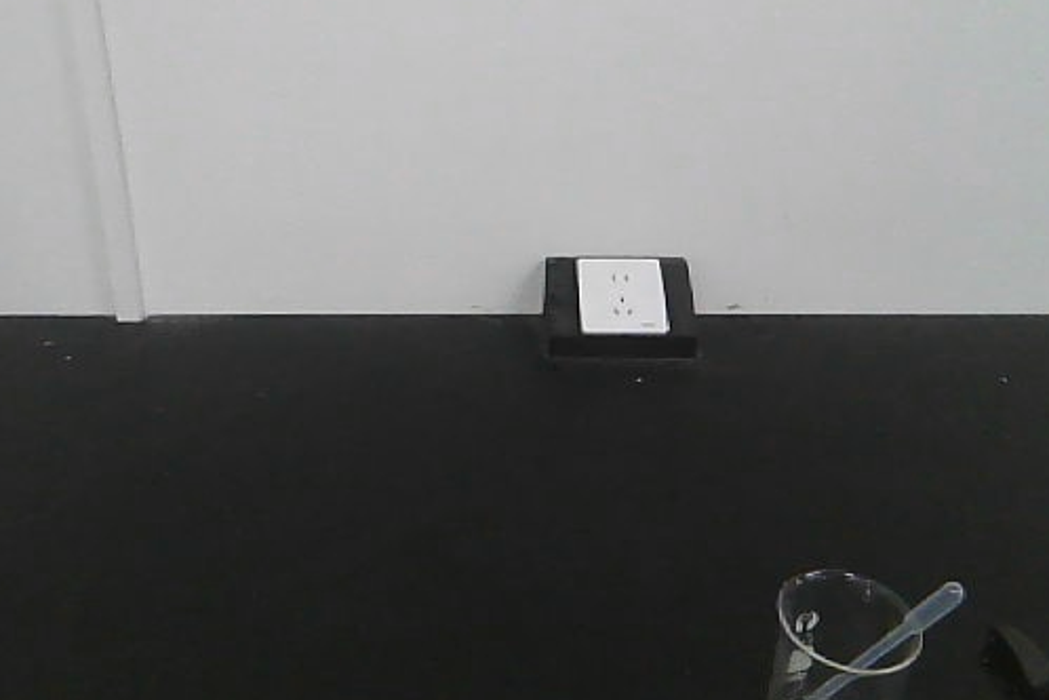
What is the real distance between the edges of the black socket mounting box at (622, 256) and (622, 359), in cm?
11.1
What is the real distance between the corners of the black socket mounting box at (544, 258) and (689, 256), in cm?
15.0
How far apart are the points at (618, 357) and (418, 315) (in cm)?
22.5
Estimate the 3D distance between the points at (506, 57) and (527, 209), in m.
0.158
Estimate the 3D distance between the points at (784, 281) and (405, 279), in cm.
39.9
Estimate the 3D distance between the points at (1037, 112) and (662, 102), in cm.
36.8
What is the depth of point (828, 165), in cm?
104.0
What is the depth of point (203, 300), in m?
1.095
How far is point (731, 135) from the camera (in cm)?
102.3
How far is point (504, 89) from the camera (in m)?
1.004
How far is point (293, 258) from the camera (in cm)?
107.8
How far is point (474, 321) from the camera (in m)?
1.090
